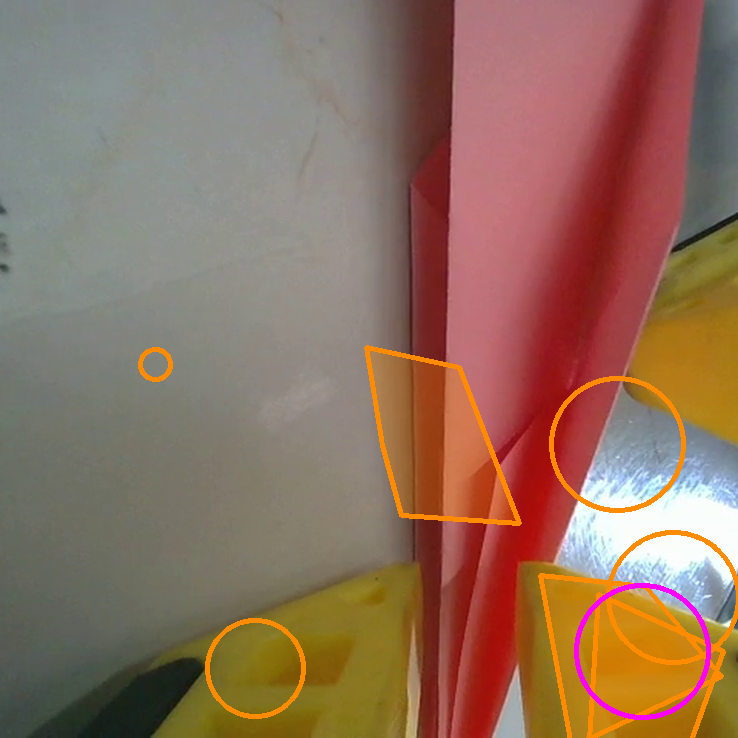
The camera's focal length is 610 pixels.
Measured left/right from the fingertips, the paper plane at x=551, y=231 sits 15 millimetres to the right.
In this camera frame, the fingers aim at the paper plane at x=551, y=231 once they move up.
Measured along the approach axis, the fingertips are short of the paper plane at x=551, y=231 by 39 millimetres.
